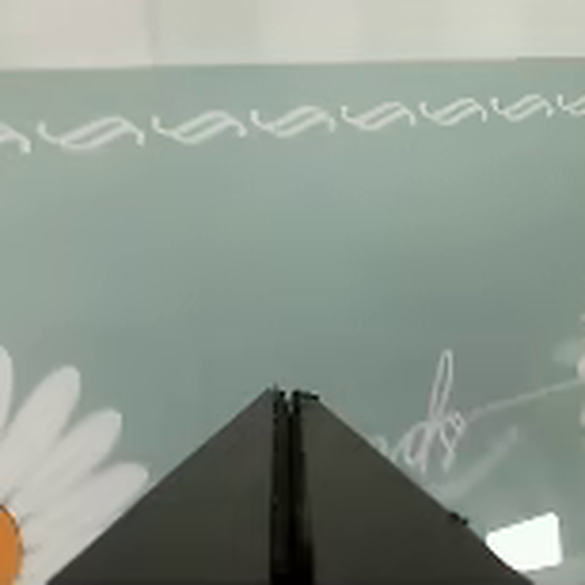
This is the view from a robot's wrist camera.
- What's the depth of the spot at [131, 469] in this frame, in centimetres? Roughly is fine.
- Seen from the camera, the spot at [131, 469] lies at a depth of 28 centimetres.
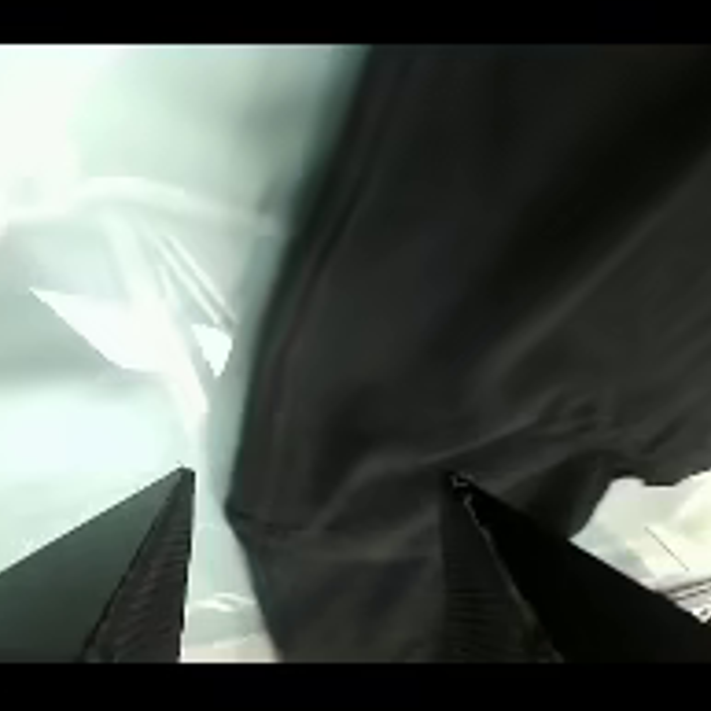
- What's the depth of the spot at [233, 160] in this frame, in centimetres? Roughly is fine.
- Seen from the camera, the spot at [233, 160] lies at a depth of 16 centimetres.
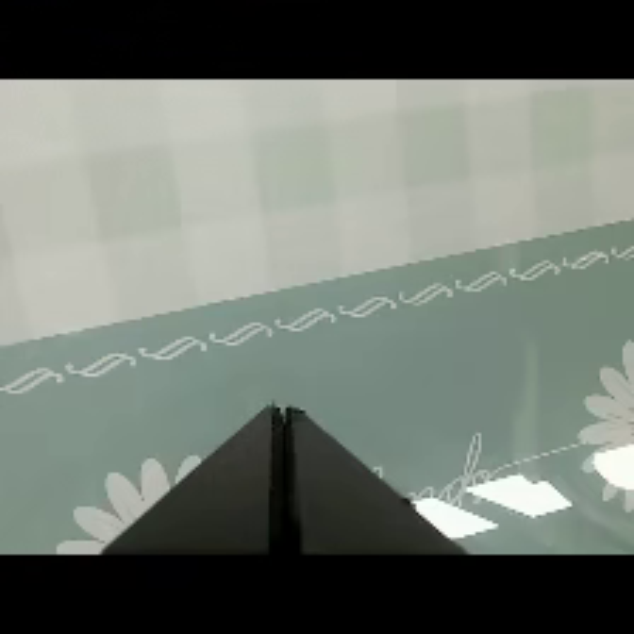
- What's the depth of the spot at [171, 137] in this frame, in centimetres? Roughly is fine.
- Seen from the camera, the spot at [171, 137] lies at a depth of 32 centimetres.
